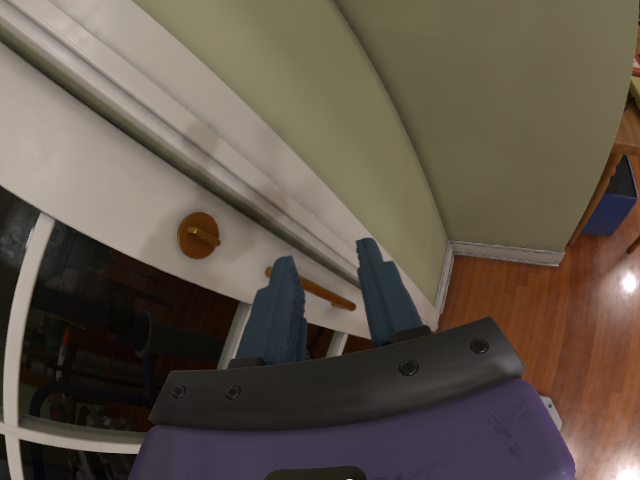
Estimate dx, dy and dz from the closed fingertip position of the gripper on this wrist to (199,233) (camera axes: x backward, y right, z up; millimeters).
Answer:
(-100, -125, 23)

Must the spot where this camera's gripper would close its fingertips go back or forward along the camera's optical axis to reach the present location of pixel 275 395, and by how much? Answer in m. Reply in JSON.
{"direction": "back", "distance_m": 0.096}

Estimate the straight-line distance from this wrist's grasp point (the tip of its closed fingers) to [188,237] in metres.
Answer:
0.181

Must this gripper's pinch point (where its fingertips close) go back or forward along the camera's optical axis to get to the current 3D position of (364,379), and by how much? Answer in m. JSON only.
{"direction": "back", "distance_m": 0.097}

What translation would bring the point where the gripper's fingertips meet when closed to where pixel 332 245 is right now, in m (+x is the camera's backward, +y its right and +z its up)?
(-0.251, 0.013, 0.008)

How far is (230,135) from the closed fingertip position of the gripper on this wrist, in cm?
18.6

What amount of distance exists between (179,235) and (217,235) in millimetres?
47

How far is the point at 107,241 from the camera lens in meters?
0.197

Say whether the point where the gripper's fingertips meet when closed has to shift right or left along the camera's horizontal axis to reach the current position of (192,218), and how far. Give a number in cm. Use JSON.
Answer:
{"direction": "left", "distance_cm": 13.9}

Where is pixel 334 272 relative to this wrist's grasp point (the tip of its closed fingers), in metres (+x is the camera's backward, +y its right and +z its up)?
(-0.361, 0.022, -0.045)

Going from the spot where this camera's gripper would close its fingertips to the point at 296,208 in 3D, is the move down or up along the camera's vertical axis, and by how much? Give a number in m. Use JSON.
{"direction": "up", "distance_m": 0.055}

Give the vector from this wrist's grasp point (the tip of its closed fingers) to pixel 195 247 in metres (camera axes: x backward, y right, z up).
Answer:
(-0.118, -0.138, 0.008)

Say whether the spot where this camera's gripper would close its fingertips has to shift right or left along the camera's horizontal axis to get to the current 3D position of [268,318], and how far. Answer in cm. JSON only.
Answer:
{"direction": "left", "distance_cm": 2.5}

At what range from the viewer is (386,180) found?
23.13 inches

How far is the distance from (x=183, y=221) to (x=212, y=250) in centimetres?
4.9

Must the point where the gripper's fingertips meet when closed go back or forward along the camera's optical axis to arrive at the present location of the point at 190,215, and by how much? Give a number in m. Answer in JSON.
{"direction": "forward", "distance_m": 0.110}

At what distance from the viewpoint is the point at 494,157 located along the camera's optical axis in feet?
2.019

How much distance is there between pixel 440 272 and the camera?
114.9cm

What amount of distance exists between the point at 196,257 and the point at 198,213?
4.7 cm

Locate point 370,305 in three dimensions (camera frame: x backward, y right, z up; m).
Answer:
(-0.094, 0.018, -0.023)
